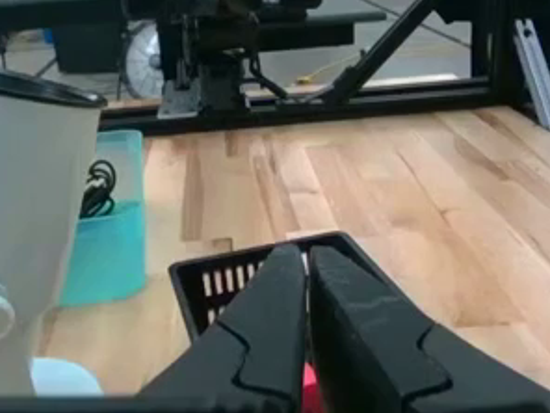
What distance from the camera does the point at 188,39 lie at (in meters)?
0.70

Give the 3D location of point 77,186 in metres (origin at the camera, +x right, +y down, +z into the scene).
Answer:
(-0.087, -0.009, 0.260)

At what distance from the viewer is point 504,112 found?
760 mm

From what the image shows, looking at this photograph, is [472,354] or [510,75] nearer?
[472,354]

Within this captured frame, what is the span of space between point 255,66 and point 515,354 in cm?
49.2

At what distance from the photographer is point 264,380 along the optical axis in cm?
6.2

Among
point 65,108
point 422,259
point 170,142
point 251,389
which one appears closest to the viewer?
point 251,389

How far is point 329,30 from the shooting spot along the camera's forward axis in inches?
47.54

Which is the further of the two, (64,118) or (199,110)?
(199,110)

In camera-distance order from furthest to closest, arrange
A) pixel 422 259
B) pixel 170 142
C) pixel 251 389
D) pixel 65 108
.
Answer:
pixel 170 142 > pixel 422 259 > pixel 65 108 > pixel 251 389

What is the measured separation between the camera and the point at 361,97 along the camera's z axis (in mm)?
799

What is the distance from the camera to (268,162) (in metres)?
0.66

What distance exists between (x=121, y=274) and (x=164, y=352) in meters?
0.07

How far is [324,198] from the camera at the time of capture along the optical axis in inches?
22.55

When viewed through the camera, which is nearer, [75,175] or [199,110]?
[75,175]

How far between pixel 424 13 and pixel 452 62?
0.12 metres

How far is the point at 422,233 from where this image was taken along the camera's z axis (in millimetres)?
501

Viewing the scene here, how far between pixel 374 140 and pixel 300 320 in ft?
2.09

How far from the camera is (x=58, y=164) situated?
0.798 ft

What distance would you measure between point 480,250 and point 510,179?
0.14 meters

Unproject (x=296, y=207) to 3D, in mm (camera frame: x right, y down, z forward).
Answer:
(19, 0, 555)

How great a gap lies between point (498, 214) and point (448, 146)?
168mm

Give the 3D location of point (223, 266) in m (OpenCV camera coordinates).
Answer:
(-0.030, 0.034, 0.346)
